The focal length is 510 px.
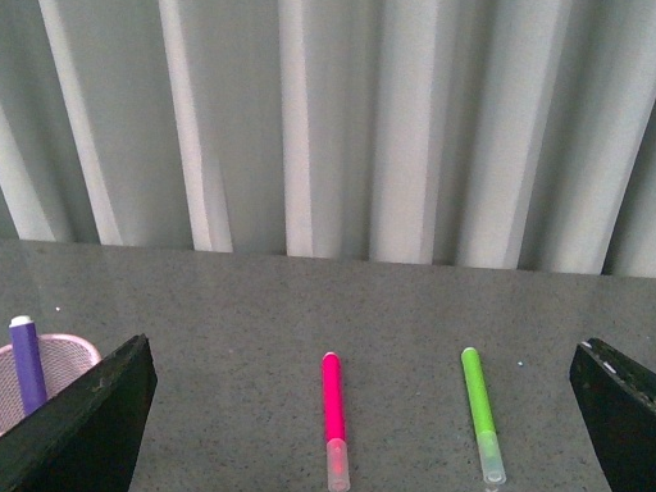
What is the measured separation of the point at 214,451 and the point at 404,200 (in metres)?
0.35

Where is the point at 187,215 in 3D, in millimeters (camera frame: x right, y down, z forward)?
(-196, -42, 706)

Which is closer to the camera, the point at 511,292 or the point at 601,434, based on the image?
the point at 601,434

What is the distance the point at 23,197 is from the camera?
0.65 metres

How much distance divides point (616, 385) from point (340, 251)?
587mm

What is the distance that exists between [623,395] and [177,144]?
2.076 ft

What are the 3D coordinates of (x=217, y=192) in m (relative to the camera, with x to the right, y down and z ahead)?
(-0.136, -0.065, 0.620)

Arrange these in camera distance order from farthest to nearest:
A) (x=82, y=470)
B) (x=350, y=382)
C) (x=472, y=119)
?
(x=472, y=119), (x=350, y=382), (x=82, y=470)

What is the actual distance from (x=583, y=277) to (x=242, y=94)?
463 millimetres

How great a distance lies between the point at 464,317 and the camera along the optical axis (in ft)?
1.81

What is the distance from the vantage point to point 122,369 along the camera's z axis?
8.6 cm

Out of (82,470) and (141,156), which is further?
(141,156)

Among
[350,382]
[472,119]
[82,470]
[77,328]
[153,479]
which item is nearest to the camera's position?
[82,470]

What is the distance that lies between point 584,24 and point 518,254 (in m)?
0.27

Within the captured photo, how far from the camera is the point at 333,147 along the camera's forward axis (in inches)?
23.24

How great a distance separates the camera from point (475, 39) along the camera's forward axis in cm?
54.4

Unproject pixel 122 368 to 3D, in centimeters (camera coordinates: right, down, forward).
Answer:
(-3.5, 2.1, 8.6)

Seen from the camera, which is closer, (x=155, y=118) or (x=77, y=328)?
(x=77, y=328)

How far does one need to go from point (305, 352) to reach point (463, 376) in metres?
0.15

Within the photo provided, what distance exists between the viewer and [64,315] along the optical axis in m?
0.55

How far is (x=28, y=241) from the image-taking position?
67.5 cm

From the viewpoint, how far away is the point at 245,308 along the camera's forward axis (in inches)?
22.02

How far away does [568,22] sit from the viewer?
1.635 feet
